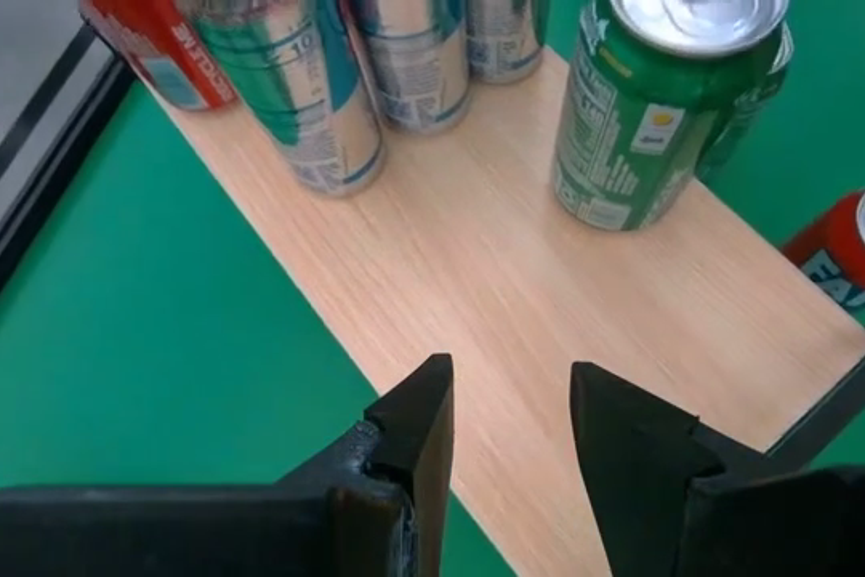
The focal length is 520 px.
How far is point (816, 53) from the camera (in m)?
0.453
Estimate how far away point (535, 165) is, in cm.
27.8
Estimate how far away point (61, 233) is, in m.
0.447
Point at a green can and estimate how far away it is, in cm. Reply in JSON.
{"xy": [673, 55], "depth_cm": 15.6}
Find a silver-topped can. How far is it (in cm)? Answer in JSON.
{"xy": [279, 45], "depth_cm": 17.8}
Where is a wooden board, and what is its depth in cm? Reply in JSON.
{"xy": [446, 263], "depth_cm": 26.5}
